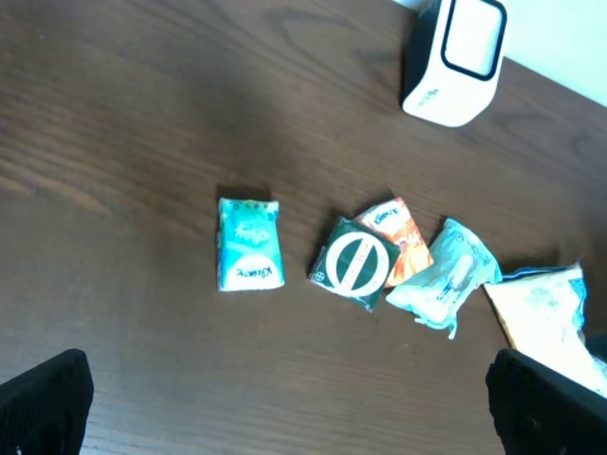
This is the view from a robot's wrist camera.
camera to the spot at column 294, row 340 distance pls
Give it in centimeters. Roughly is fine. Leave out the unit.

36

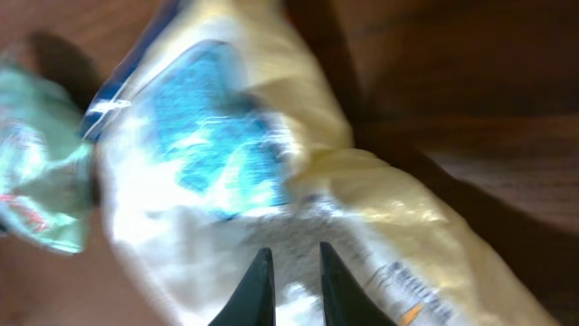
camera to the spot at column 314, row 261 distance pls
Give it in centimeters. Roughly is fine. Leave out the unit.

9

